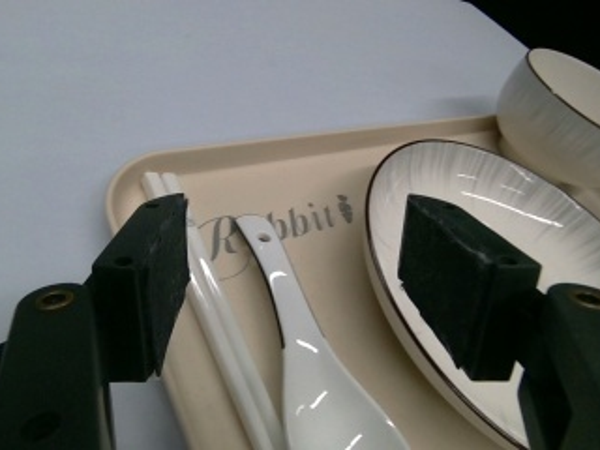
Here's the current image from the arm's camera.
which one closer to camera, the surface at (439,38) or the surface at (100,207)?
The surface at (100,207).

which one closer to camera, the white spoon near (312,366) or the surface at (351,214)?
The white spoon near (312,366).

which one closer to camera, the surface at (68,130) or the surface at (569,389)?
The surface at (569,389).

